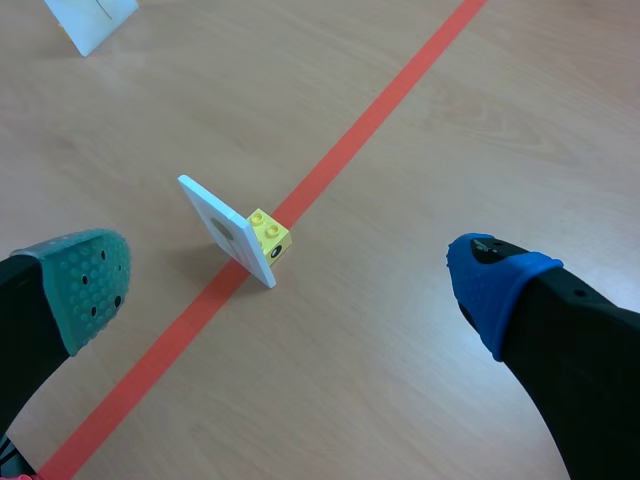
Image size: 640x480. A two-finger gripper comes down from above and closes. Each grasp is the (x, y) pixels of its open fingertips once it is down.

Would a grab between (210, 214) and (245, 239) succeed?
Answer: No

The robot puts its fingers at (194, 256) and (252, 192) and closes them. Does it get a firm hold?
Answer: Yes

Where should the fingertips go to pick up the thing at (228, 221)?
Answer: [[210, 243], [244, 210]]

